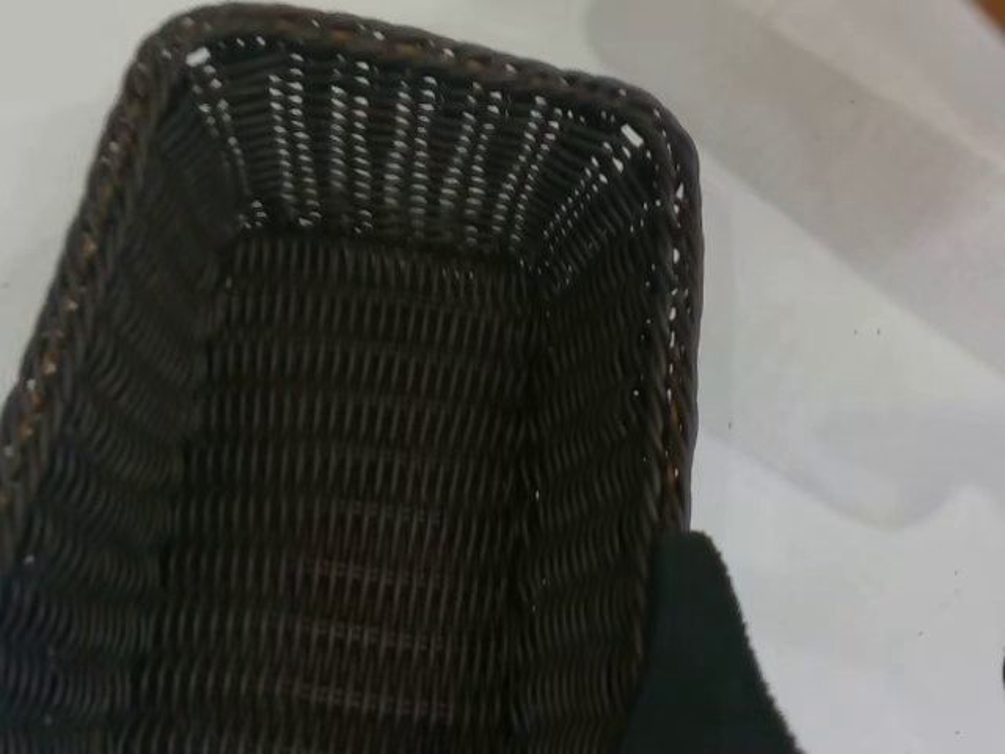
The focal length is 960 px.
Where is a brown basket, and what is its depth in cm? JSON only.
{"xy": [347, 428], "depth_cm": 38.6}
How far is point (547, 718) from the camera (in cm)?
33.2
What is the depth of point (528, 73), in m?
0.36
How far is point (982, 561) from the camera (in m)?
0.43
